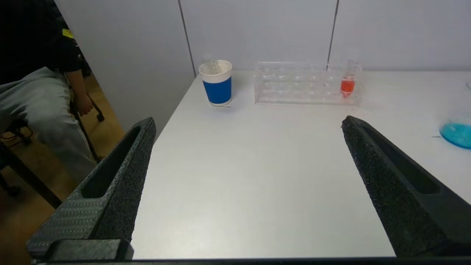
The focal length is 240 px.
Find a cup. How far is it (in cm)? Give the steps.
Location: (216, 81)
Endpoints: (213, 61), (227, 103)
Apparent span = sqrt((227 - 213)**2 + (103 - 61)**2) = 44 px
Physical span ~ 11.0 cm
Distance = focal length * physical span / apparent span = 240 * 11.0 / 44 = 60.0 cm
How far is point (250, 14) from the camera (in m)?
0.625
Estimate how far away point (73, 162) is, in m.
1.170
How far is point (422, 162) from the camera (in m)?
0.410
